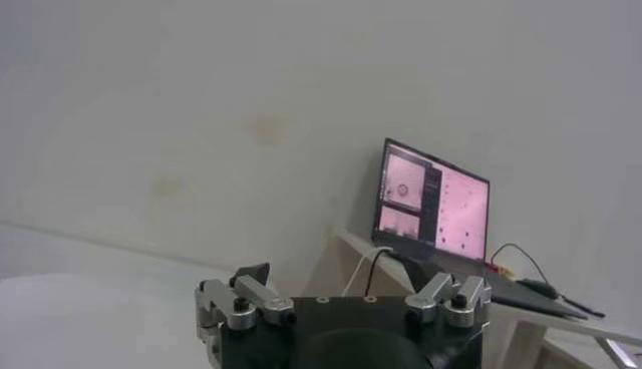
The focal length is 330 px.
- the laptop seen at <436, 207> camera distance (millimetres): 831
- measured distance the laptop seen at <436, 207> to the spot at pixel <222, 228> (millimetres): 520
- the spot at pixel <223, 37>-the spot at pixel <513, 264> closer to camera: spot at pixel <223, 37>
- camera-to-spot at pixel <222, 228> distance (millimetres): 724
